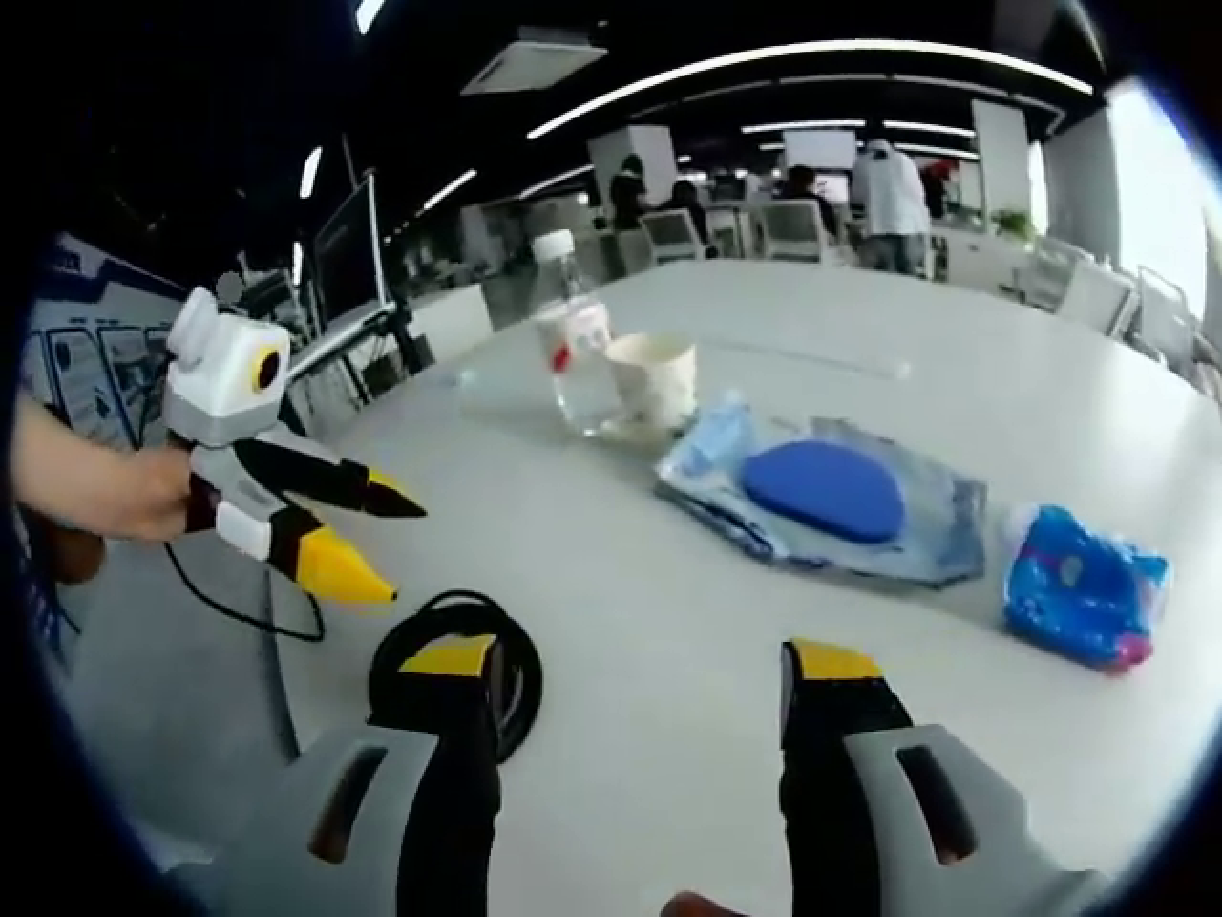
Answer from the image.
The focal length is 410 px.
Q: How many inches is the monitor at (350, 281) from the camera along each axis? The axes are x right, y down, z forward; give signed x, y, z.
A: (-21.0, -13.8, 22.2)
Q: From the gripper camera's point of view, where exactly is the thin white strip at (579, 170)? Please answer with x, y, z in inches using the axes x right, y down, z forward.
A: (-29.2, -159.0, 173.4)
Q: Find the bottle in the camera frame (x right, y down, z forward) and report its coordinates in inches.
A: (-1.9, -4.4, 11.6)
